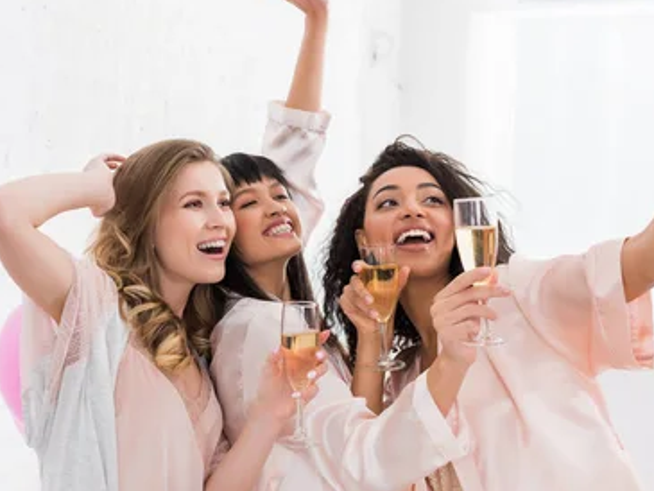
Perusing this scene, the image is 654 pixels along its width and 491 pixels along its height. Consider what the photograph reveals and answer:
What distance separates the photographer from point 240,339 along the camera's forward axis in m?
1.83

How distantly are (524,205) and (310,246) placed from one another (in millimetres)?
1174

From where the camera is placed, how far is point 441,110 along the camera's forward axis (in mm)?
5063

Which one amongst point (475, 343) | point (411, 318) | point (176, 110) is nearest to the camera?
point (475, 343)

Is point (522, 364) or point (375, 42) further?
point (375, 42)

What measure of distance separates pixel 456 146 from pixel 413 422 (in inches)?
139

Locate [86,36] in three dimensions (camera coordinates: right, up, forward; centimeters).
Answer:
(-64, 56, 268)

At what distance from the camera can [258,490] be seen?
6.22 ft

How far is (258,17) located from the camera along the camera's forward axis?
12.1 feet

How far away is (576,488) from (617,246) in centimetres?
38

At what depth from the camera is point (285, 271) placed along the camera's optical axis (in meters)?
2.25

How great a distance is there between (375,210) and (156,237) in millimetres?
424

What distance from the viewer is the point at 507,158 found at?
487 cm

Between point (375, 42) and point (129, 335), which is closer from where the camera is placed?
point (129, 335)

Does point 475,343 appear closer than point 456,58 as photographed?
Yes

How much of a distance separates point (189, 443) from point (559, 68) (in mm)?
3516

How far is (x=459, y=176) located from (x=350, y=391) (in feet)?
1.61

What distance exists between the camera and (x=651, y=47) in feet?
15.2

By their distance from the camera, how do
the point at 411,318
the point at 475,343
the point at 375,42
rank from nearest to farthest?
the point at 475,343, the point at 411,318, the point at 375,42

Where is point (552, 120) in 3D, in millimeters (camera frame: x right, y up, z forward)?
(1052, 582, 4771)

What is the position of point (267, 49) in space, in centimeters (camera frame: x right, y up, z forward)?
(-22, 74, 377)

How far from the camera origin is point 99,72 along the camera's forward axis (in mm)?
2745

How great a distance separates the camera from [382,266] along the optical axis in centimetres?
170
